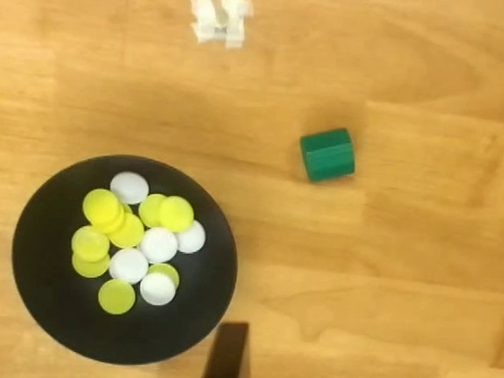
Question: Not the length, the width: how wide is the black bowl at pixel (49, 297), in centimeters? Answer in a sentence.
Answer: The width of the black bowl at pixel (49, 297) is 17.1 cm.

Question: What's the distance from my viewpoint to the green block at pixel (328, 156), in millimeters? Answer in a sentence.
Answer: From where the picture was taken, the green block at pixel (328, 156) is about 524 mm away.

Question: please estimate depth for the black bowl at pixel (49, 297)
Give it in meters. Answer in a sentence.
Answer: The black bowl at pixel (49, 297) lies at roughly 0.532 m from the camera.

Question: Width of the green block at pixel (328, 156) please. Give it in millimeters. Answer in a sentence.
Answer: The green block at pixel (328, 156) is roughly 41 mm across.

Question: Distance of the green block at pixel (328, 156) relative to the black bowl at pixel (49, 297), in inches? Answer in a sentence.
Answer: The green block at pixel (328, 156) lies at a distance from the black bowl at pixel (49, 297) of about 9.9 in.

